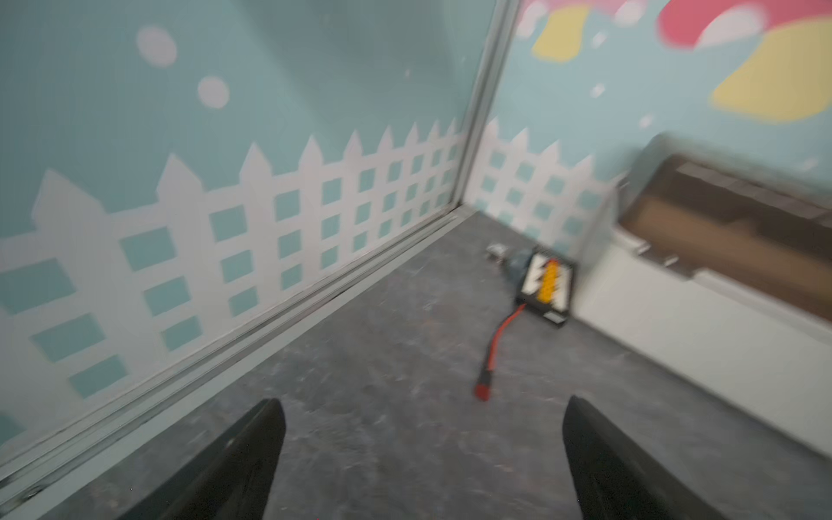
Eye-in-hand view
In 3D, how far are the fingertips from the brown lid at 737,227 (cm)? Tell me briefly.
Around 37.0 cm, I'd say.
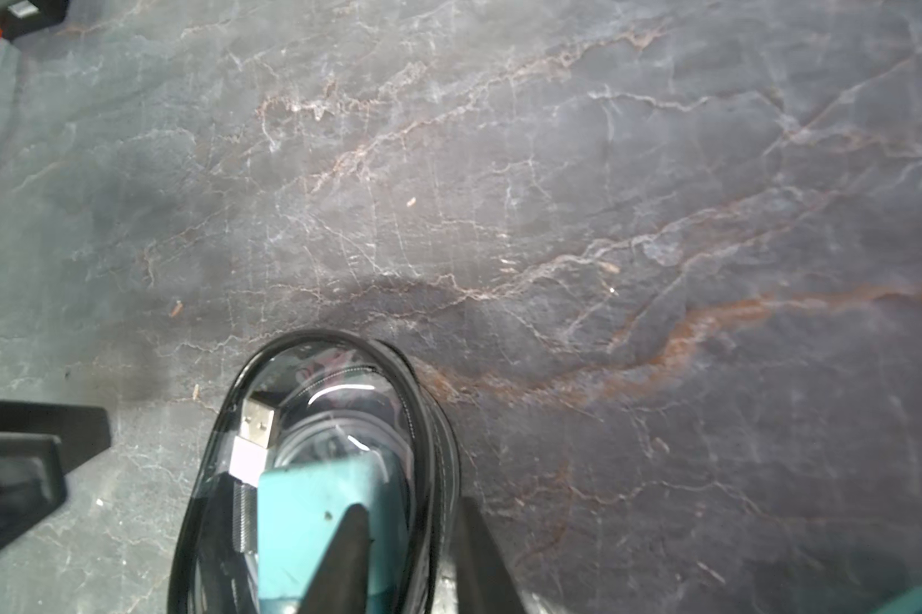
In 3D, how far are the fingertips from the teal adapter at 310,506 (cm)? Tell me briefly.
Around 3.0 cm, I'd say.
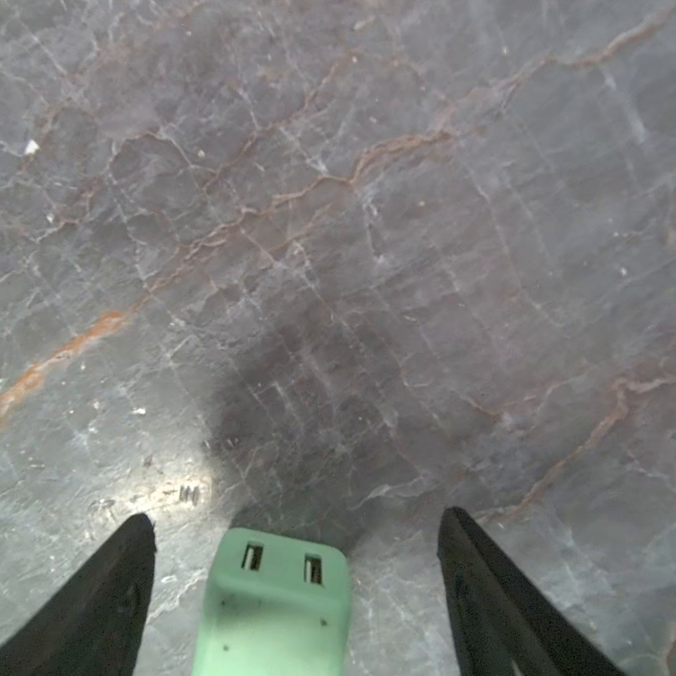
In 3D, how far are the fingertips from the loose green plug adapter at 275,597 (cm)? Tell me briefly.
Around 1.9 cm, I'd say.
